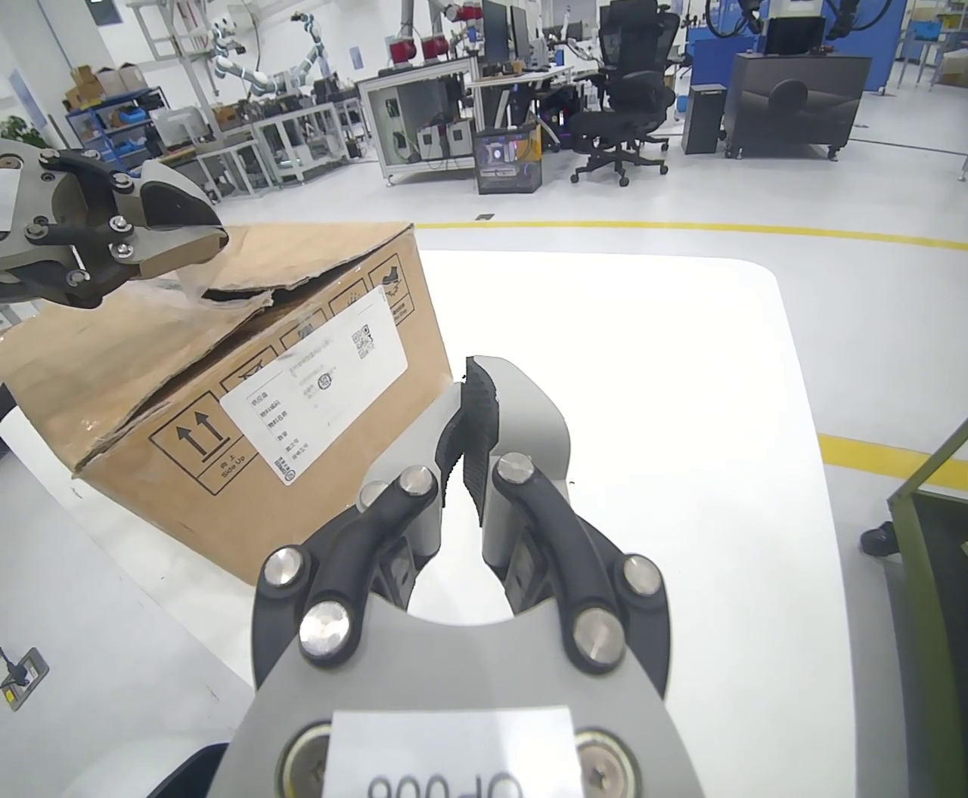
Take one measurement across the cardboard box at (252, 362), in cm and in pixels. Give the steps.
True span ≈ 22.9 cm
Edges: (94, 486), (414, 237)
Span in pixels = √((414 − 94)² + (486 − 237)²) = 405 px
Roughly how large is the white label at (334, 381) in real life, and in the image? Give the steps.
True span ≈ 12.3 cm
Edges: (252, 443), (398, 334)
Span in pixels = √((398 − 252)² + (443 − 334)²) = 182 px
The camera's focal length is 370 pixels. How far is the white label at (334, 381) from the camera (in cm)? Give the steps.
Depth = focal length × true span / span in pixels = 370 × 12.3 / 182 = 25.0 cm
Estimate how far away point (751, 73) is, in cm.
234.8
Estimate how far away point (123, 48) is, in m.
4.35
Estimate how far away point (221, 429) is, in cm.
19.2
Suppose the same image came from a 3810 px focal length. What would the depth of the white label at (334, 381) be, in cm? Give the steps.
Depth = focal length × true span / span in pixels = 3810 × 12.3 / 182 = 257.5 cm
